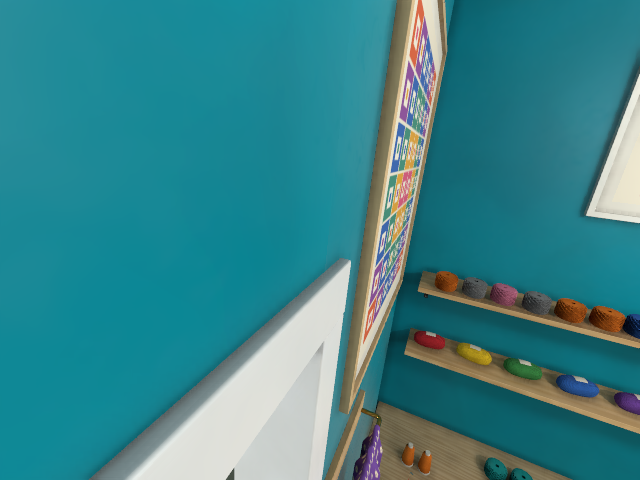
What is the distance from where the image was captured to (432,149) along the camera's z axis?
1.334 meters

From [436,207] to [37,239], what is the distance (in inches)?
57.25

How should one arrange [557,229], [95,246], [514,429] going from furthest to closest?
[514,429] > [557,229] > [95,246]

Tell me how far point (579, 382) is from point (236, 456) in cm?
157.2

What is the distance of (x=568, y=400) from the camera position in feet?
3.902

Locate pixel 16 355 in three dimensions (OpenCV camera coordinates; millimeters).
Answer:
(-104, 40, 99)

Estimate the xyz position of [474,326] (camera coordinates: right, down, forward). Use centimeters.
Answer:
(77.4, 43.3, 145.3)

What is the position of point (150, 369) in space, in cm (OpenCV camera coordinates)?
(-8.9, 6.8, 15.3)

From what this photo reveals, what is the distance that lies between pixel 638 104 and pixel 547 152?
28.3 centimetres

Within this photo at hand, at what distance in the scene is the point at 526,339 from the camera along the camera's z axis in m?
1.372

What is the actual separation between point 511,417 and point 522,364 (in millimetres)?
423

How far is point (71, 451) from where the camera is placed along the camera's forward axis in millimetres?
123

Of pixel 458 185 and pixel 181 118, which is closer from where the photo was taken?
pixel 181 118

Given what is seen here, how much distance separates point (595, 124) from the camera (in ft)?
3.583

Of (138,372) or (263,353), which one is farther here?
(263,353)

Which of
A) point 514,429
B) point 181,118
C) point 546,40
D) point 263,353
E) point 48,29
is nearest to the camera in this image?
point 48,29

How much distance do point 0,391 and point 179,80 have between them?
0.448 feet

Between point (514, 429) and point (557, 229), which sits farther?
point (514, 429)

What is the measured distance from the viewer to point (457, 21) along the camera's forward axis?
3.880 feet

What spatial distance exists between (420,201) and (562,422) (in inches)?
49.76

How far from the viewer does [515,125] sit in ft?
3.903

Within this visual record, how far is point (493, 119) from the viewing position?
1.214 metres

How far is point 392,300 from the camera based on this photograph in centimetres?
114.3
